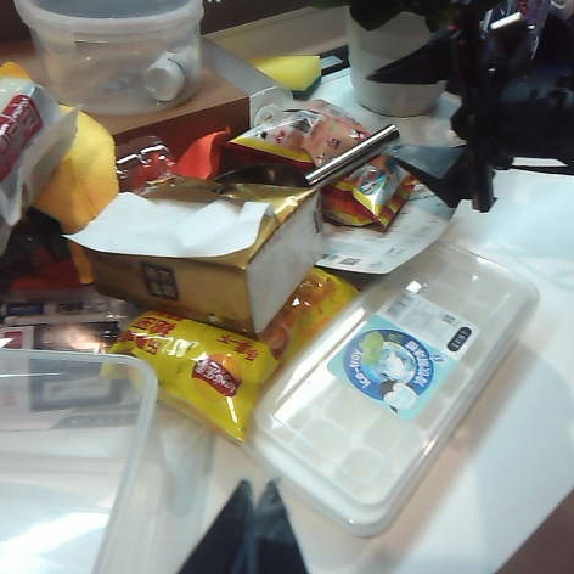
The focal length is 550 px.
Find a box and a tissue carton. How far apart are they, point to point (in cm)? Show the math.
Box: at (355, 421), depth ≈ 35.4 cm
Tissue carton: at (236, 291), depth ≈ 33.1 cm
Difference in the image plane ≈ 11.2 cm
Depth difference = 35.4 - 33.1 = 2.3 cm
Distance = sqrt(difference in the image plane^2 + depth difference^2) = sqrt(11.2^2 + 2.3^2) = 11.4 cm
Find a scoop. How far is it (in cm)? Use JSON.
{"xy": [269, 173], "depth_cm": 51.9}
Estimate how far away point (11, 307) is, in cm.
43.2
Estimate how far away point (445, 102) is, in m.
0.736
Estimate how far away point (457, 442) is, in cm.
38.3
